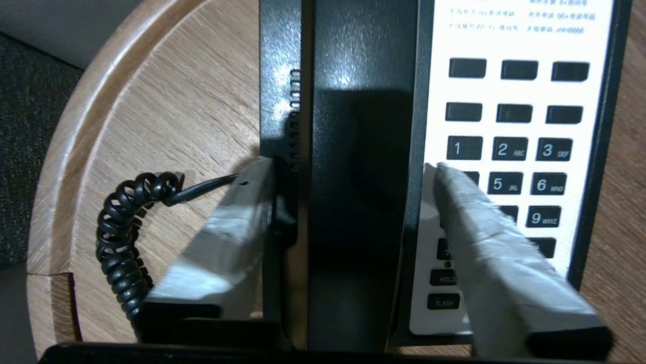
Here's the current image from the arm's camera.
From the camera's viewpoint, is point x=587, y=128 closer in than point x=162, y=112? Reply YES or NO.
YES

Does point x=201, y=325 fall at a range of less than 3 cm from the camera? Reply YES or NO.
NO

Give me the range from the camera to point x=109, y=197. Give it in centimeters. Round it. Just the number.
16

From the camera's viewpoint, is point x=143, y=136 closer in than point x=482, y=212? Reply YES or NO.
NO

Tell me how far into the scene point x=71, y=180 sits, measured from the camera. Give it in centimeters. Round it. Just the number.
17

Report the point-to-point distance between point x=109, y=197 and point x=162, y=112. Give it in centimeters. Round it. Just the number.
5

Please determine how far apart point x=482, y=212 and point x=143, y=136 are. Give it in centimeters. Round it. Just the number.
17

